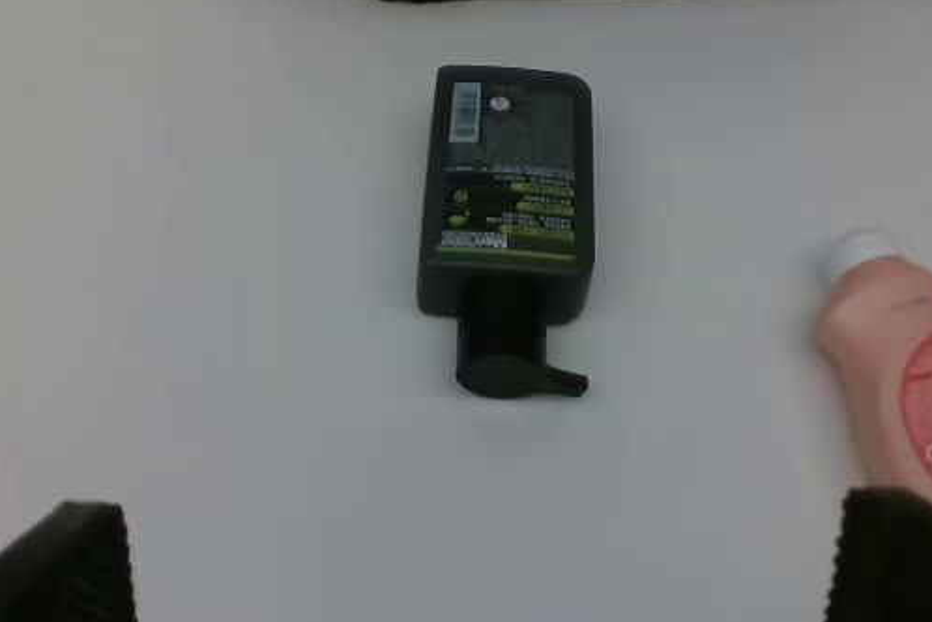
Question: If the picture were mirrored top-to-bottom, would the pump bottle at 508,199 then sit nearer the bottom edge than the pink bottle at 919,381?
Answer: Yes.

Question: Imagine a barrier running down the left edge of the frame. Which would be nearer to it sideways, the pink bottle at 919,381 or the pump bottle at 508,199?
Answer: The pump bottle.

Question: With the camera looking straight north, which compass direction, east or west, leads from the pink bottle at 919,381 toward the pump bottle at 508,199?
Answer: West.

